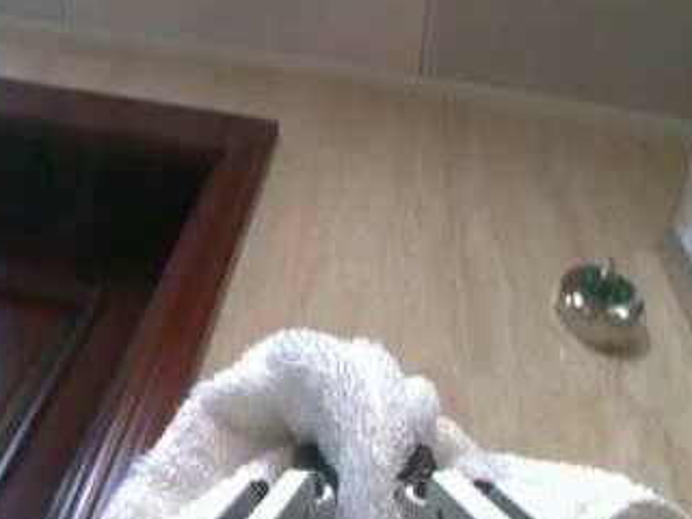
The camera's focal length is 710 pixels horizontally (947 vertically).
Pixel x=195, y=347 is at a depth of 64.8 centimeters.
The extra depth of pixel x=504, y=145 over pixel x=664, y=342 is 31.1 centimeters.
When pixel x=535, y=275 and pixel x=502, y=169 are compared by distance to the camera, the closer is pixel x=535, y=275.
From the look of it, pixel x=457, y=130 is 107.5 centimeters from the camera.
The distance between the lens and pixel x=420, y=72 is 115.4 centimeters.
